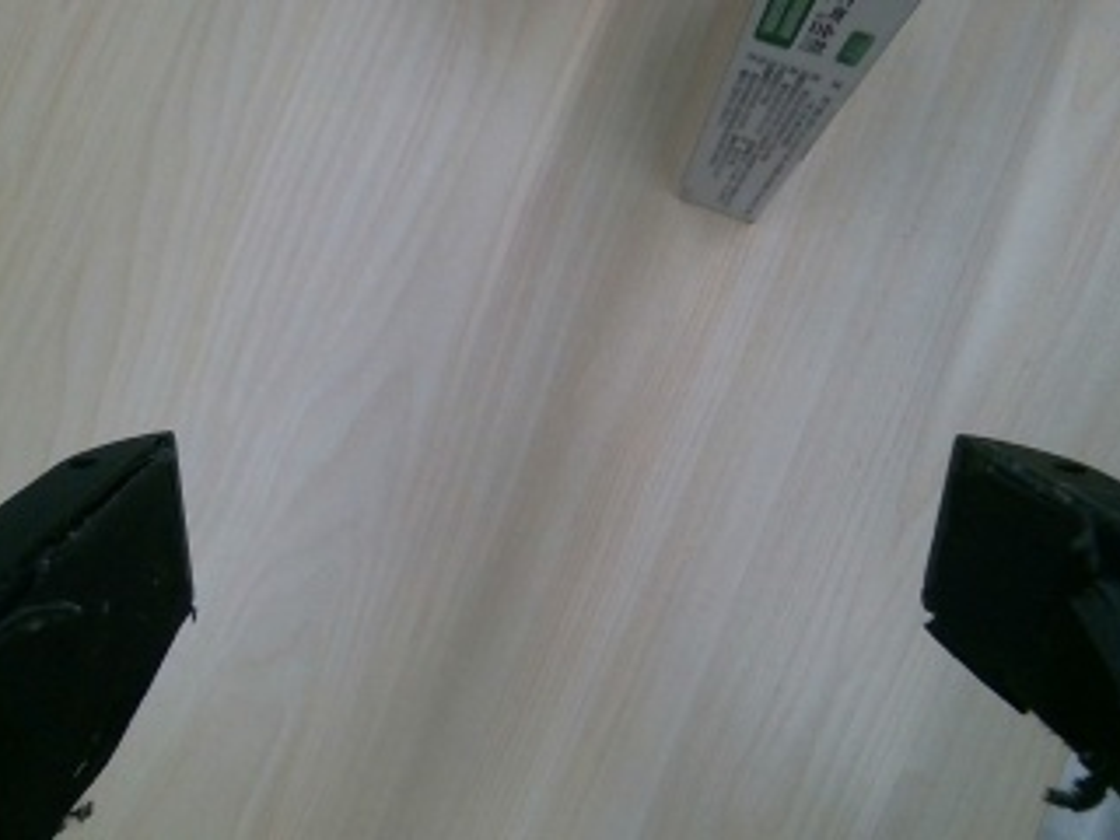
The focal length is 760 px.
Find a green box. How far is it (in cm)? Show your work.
Location: (789, 96)
Endpoints: (736, 51), (828, 121)
Size in pixels = sqrt((828 - 736)**2 + (121 - 51)**2) = 116 px
Actual size ~ 2.8 cm
Depth = focal length * actual size / size in pixels = 760 * 2.8 / 116 = 18.3 cm
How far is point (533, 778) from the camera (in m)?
0.251
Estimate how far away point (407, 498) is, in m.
0.265
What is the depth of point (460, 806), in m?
0.253
